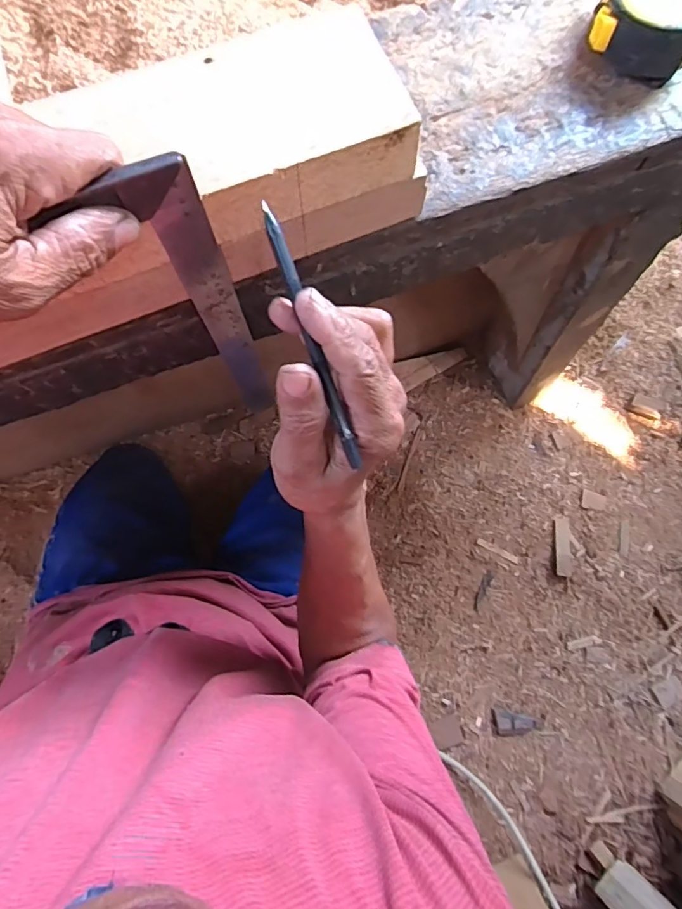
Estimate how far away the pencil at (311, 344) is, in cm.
25.8
